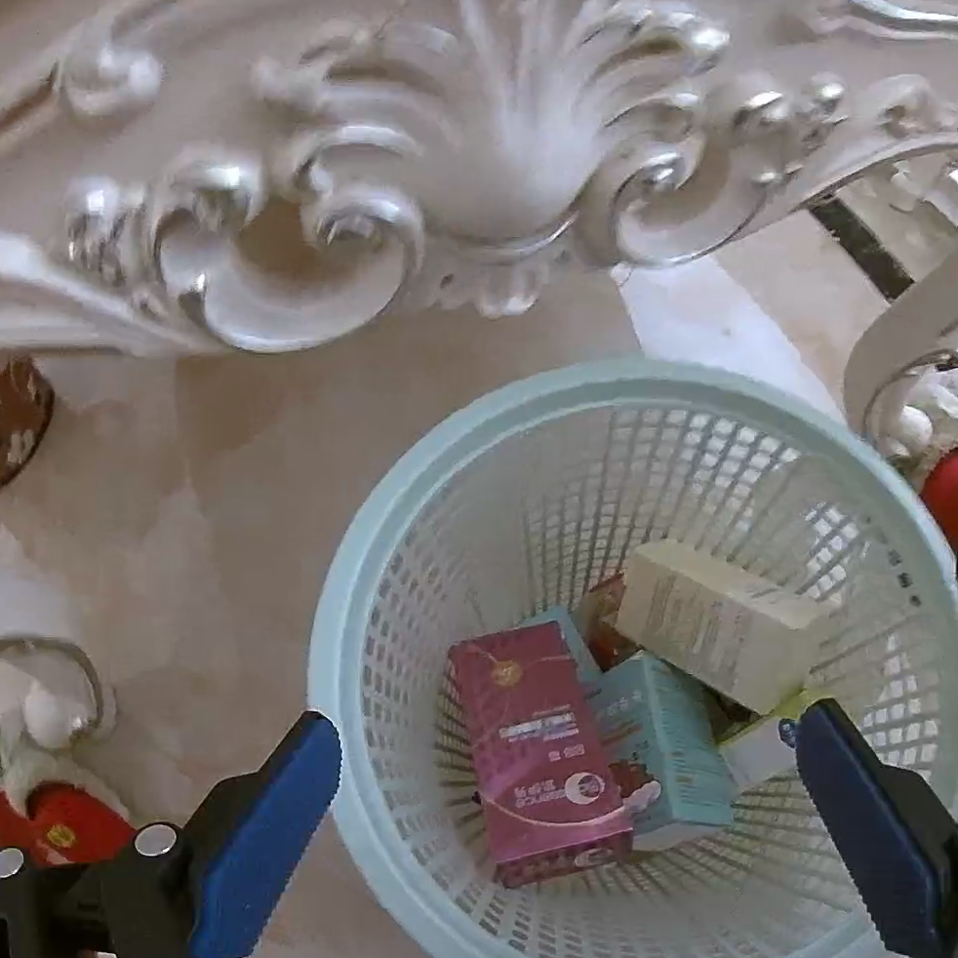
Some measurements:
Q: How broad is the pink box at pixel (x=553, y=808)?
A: 5.6 centimetres
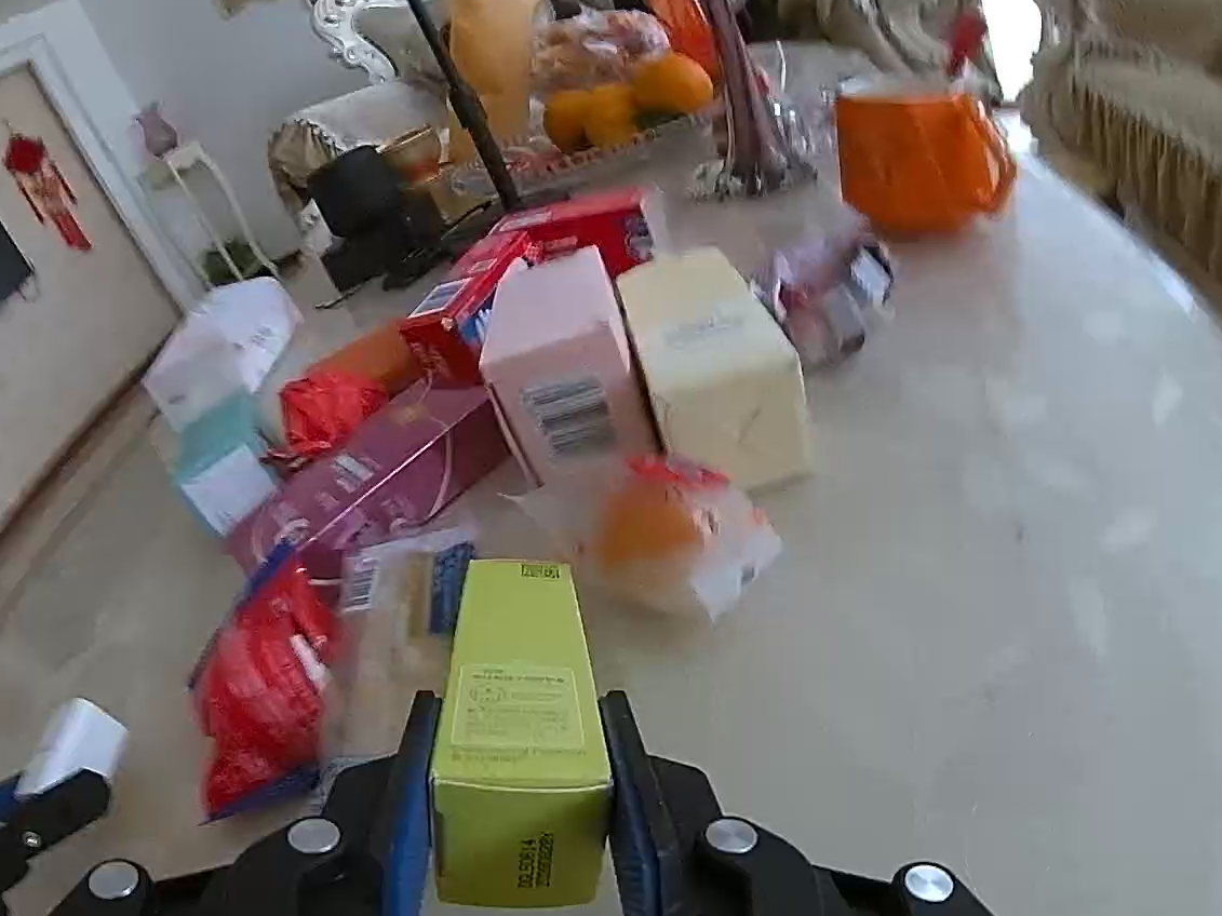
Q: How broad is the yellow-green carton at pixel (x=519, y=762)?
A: 2.6 centimetres
